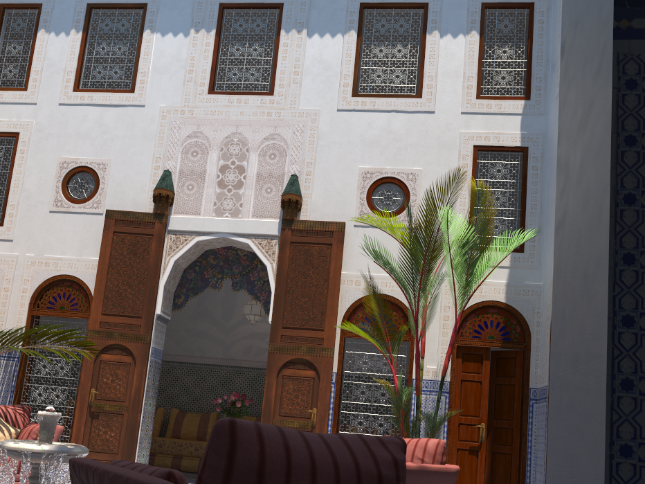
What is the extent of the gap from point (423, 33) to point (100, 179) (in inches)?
131

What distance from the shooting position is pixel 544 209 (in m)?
5.38

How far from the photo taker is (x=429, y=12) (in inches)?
240

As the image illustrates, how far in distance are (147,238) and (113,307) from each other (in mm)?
697

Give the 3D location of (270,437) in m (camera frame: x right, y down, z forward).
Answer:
(-0.11, 0.41, 1.23)

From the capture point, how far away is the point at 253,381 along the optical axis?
7475 millimetres

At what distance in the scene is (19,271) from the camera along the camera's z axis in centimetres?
576

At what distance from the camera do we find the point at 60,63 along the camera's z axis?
6421 millimetres

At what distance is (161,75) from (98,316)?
2.45 m

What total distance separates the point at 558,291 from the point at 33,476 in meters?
2.87

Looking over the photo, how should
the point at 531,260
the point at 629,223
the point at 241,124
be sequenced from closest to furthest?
1. the point at 629,223
2. the point at 531,260
3. the point at 241,124

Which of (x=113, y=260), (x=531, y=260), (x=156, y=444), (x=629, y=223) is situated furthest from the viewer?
(x=156, y=444)

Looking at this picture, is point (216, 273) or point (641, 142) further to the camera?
point (216, 273)

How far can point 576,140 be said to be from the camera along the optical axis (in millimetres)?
536

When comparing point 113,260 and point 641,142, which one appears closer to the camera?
point 641,142

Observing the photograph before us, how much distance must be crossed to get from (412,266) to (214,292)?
4.25 meters

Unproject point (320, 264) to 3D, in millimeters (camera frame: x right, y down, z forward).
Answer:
(-22, 203, 5379)

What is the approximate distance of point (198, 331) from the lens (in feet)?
25.5

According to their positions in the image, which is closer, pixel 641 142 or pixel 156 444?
pixel 641 142

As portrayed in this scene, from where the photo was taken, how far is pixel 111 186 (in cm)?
593

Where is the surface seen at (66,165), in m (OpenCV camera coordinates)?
(-2.48, -0.73, 6.05)

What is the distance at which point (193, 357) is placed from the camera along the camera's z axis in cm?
766

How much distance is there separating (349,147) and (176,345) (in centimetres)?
364
